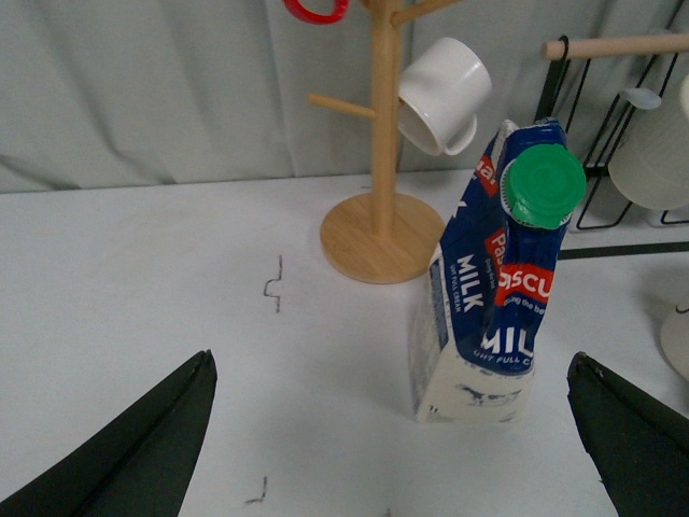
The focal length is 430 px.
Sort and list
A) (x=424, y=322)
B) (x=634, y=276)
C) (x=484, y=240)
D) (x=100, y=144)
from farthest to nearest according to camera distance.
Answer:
(x=100, y=144)
(x=634, y=276)
(x=424, y=322)
(x=484, y=240)

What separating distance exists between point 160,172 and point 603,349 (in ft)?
1.579

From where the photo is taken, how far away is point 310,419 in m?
0.314

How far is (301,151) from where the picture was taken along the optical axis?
468mm

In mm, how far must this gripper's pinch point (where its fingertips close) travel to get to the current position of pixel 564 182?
110

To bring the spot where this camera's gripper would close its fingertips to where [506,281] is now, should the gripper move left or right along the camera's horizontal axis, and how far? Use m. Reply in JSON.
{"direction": "right", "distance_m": 0.061}

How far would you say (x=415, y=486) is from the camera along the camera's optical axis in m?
0.280

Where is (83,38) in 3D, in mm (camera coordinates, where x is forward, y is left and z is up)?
(366, 224, 195)

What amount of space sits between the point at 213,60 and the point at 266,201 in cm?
15.5

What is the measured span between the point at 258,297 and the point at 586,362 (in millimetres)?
327

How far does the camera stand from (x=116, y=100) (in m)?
0.412

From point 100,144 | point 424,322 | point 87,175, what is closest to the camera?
point 424,322

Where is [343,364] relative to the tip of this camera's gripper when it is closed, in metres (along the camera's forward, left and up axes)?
(0.242, 0.009, -0.058)

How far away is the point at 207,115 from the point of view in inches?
16.80

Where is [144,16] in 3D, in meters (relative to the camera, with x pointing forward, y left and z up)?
(0.347, 0.163, 0.203)

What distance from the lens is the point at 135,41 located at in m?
0.362

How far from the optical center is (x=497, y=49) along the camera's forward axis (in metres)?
0.379

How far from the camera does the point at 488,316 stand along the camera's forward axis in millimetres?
209

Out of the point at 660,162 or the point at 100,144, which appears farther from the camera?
the point at 100,144

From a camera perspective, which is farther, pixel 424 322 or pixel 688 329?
pixel 688 329

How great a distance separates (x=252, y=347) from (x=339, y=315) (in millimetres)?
79

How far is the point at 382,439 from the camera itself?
30.1cm

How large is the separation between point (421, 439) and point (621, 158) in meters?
0.284

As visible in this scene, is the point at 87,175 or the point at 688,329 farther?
the point at 87,175

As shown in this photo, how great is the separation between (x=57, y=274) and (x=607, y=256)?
54.0 centimetres

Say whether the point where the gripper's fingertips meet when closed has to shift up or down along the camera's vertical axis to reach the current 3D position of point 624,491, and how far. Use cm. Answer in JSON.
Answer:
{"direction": "down", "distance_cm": 2.3}

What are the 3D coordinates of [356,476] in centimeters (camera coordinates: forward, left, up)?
(28.6, -0.8, -14.1)
